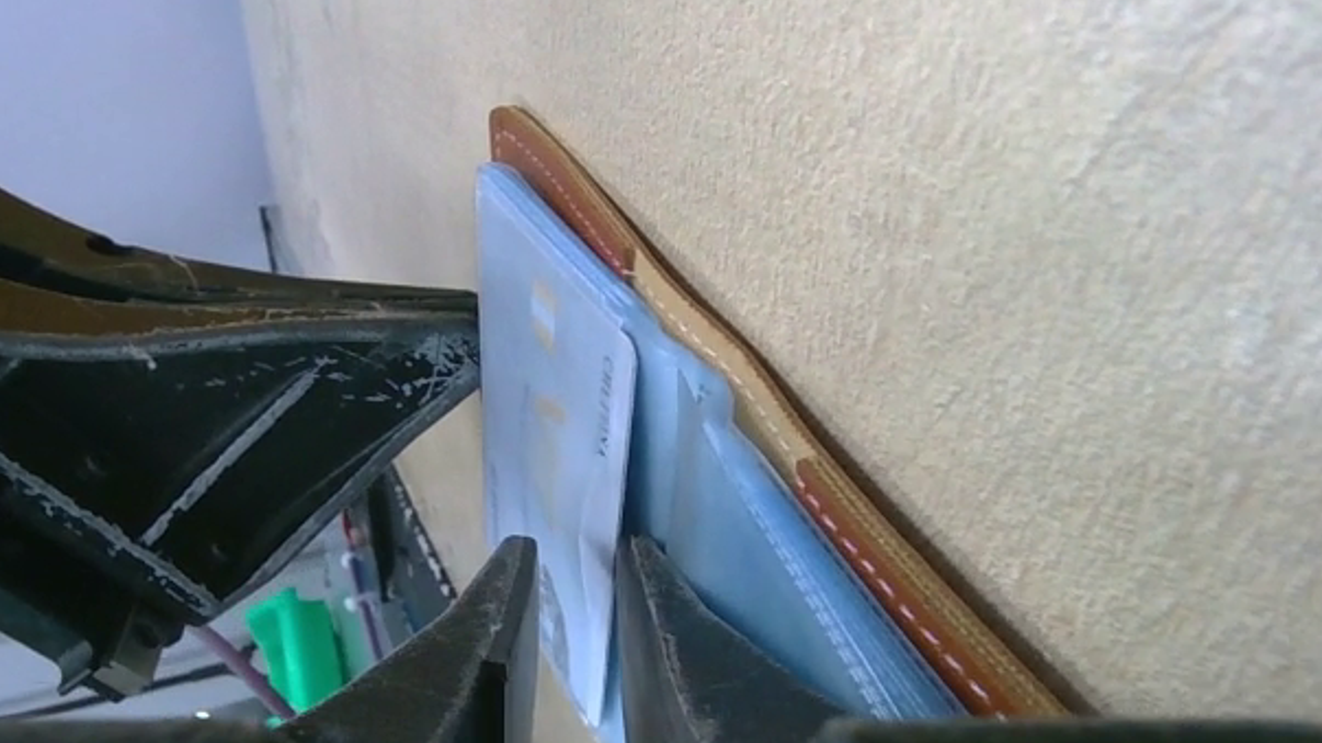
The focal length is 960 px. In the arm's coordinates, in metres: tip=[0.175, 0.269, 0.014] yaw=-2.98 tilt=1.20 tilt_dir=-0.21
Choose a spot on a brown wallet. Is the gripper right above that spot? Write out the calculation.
Brown wallet: at (992, 680)
Going straight down, the gripper lands at: (591, 547)
Error right in the image: about 0.070 m
Error up in the image: about 0.033 m (measured in the arm's xy plane; from this camera angle, the point appears below the landing spot)
Image right, in the arm's axes = (cos(yaw), sin(yaw)) = (cos(-2.98), sin(-2.98)) = (-0.987, -0.161)
Image up, in the arm's axes = (-sin(yaw), cos(yaw)) = (0.161, -0.987)
Move = error right * image right + error up * image up = 0.070 * (-0.987, -0.161) + 0.033 * (0.161, -0.987) = (-0.064, -0.044) m
Goal = tip + move = (0.175, 0.269) + (-0.064, -0.044) = (0.111, 0.225) m
Distance to move = sqrt((-0.064)^2 + (-0.044)^2) = 0.078 m
Lined up (within 0.02 m)? 0.078 >= 0.02, so no
